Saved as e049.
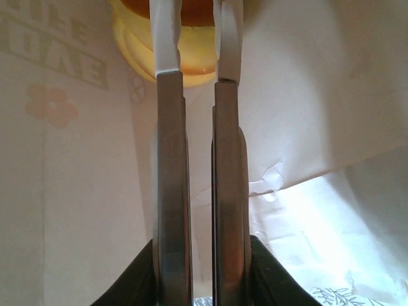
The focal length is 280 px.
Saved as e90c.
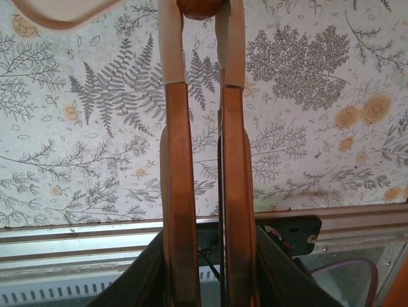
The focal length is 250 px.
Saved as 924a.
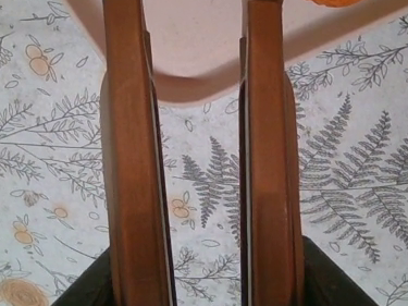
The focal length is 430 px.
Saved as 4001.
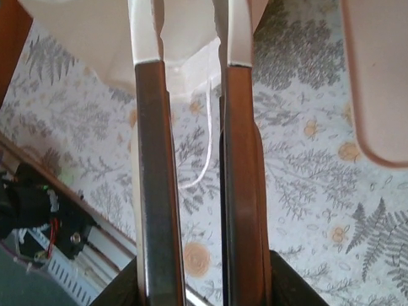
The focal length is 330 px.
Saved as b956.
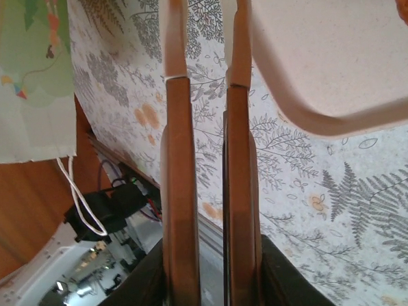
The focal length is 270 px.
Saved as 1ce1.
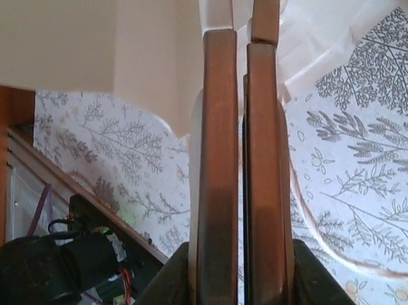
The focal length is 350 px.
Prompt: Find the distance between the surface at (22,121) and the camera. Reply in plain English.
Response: The surface at (22,121) has a depth from the camera of 660 mm.

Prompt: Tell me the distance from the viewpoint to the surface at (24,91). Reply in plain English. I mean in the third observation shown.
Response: From the look of it, the surface at (24,91) is 218 mm from the camera.

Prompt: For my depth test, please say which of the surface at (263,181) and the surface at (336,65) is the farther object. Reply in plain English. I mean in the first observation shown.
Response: Of the surface at (263,181) and the surface at (336,65), the one farther from the camera is the surface at (263,181).

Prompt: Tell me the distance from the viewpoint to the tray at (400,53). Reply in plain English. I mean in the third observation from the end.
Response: The camera is separated from the tray at (400,53) by 305 mm.

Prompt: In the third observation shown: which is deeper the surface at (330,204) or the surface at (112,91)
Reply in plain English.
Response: Of the surface at (330,204) and the surface at (112,91), the more distant from the viewpoint is the surface at (330,204).

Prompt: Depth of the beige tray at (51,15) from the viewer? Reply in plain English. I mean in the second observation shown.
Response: Seen from the camera, the beige tray at (51,15) lies at a depth of 208 mm.

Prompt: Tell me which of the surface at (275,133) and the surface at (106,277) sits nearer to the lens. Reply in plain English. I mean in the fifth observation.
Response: Measured from the camera, the closer of the surface at (275,133) and the surface at (106,277) is the surface at (275,133).

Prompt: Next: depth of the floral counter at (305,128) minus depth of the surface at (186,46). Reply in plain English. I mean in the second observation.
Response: The offset in depth of the floral counter at (305,128) relative to the surface at (186,46) is 65 mm.

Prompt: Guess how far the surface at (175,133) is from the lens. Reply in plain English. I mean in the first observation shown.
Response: Measured from the camera, the surface at (175,133) is 78 mm away.

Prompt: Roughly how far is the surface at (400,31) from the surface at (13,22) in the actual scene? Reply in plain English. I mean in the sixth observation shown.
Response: The surface at (13,22) lies at a distance from the surface at (400,31) of about 221 mm.

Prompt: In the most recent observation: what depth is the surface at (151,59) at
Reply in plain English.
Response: From the lens, the surface at (151,59) is about 174 mm away.

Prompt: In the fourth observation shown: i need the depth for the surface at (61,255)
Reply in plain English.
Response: Seen from the camera, the surface at (61,255) lies at a depth of 489 mm.

